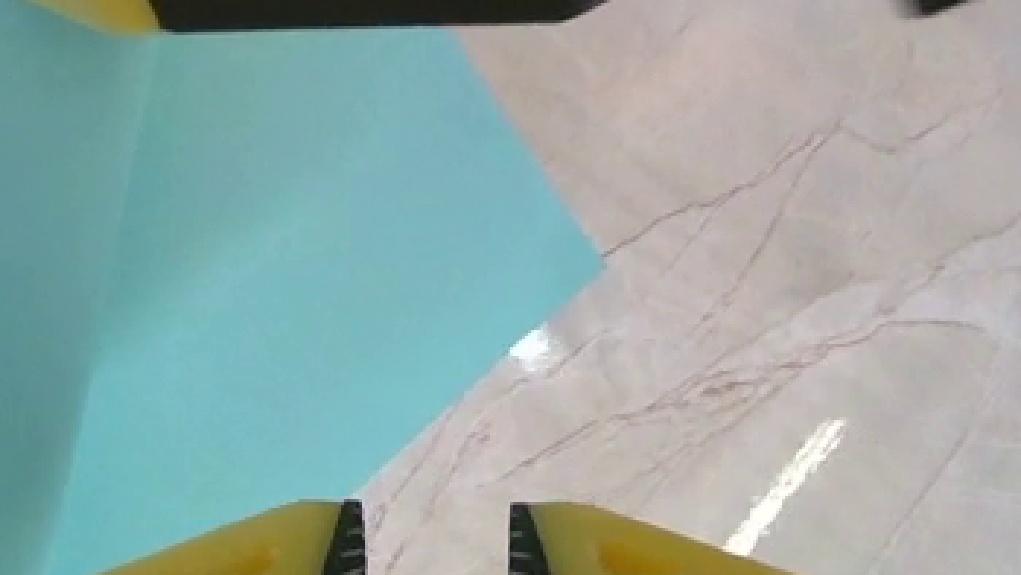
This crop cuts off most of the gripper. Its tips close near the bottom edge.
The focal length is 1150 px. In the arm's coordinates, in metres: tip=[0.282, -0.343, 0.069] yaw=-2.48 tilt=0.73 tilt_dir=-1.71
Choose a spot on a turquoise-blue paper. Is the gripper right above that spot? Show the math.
Turquoise-blue paper: at (24, 296)
Going straight down, the gripper lands at: (206, 438)
Gap right in the picture: about -0.021 m
Gap up in the picture: about 0.017 m
Picture right, in the arm's axes = (cos(yaw), sin(yaw)) = (cos(-2.48), sin(-2.48)) = (-0.789, -0.614)
Picture up, in the arm's axes = (-sin(yaw), cos(yaw)) = (0.614, -0.789)
Move = gap right * picture right + gap up * picture up = -0.021 * (-0.789, -0.614) + 0.017 * (0.614, -0.789) = (0.027, -0.001) m
New position = tip + move = (0.282, -0.343) + (0.027, -0.001) = (0.309, -0.344) m
Distance to move = sqrt(0.027^2 + (-0.001)^2) = 0.027 m
Lined up (within 0.02 m)? 0.027 >= 0.02, so no
